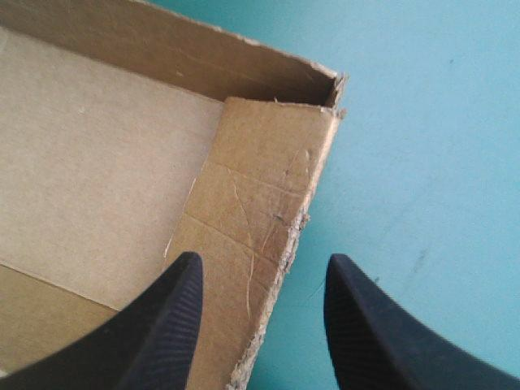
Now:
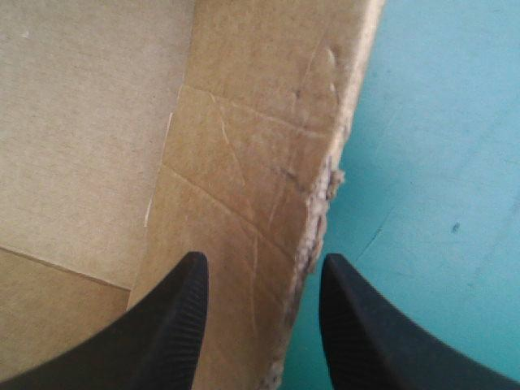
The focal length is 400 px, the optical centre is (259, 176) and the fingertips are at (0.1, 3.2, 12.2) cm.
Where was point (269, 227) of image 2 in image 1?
[263, 249]
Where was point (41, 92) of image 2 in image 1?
[85, 153]
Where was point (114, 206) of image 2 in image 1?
[128, 245]
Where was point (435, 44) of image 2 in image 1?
[369, 154]
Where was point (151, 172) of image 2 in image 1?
[162, 221]
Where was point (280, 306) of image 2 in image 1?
[267, 291]
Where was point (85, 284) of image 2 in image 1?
[95, 307]
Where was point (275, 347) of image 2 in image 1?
[262, 316]
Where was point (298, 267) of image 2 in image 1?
[280, 268]
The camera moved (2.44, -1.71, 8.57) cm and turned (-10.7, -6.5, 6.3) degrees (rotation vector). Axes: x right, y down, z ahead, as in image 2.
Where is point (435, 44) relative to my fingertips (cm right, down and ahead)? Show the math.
In image 1: (369, 154)
Lens distortion: small, but the parallax is too slight for a reliable depth
Depth ≈ 20.2 cm
Right of the camera = (x - centre x) × depth / focal length = (435 - 259) × 20.2 / 400 = 8.9 cm
Down from the camera = (y - centre y) × depth / focal length = (44 - 176) × 20.2 / 400 = -6.7 cm
From the fingertips = (right, down, depth) - fingertips = (8.9, -6.7, 20.2) - (0.1, 3.2, 12.2) = (8.8, -9.9, 8.0) cm
Between the fingers? no
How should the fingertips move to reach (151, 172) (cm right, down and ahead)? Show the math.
In image 1: (162, 221)
Lens distortion: small
With the camera's turn undone = (162, 221) rotated by (10.7, 6.5, -6.3) degrees = (211, 154)
Disparity in x = 211 - 151 = 60 px
Pixels from centre = 211 - 259 = -48 px
Depth = (focal length × move right - pixels from centre × move ahead) / disparity = (400 × 2.44 - (-48) × 8.57) / 60 = (976 - (-411.36)) / 60 = 1387.36 / 60 = 23.1 cm
Right of the camera = (x - centre x) × depth / focal length = (151 - 259) × 23.1 / 400 = -6.2 cm
Down from the camera = (y - centre y) × depth / focal length = (172 - 176) × 23.1 / 400 = -0.2 cm
From the fingertips = (right, down, depth) - fingertips = (-6.2, -0.2, 23.1) - (0.1, 3.2, 12.2) = (-6.3, -3.4, 10.9) cm
Between the fingers? no
